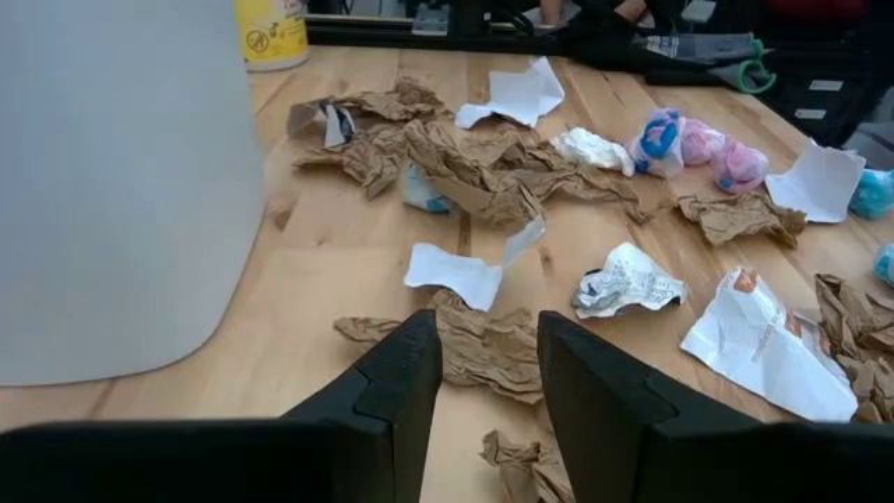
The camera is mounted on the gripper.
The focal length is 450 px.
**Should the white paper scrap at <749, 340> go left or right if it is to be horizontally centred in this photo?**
Left.

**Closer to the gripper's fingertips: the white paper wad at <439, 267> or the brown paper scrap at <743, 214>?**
The white paper wad.

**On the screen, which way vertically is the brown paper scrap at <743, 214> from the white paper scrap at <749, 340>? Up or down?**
Up.

